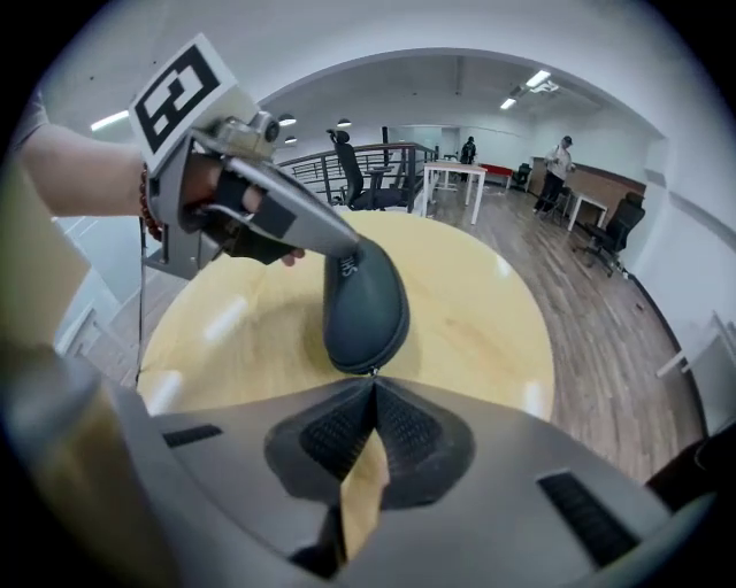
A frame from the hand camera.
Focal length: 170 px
> Give a pixel on the round counter, and its distance along the optical axis in m.
<493, 322>, 0.17 m
> What's the z-distance of point <254, 389> from the camera? A rough figure will do.
approx. 0.13 m
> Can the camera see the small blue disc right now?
no
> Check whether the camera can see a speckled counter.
no
> Tell me the distance between the camera and point <500, 337>. A rough figure will do.
approx. 0.15 m
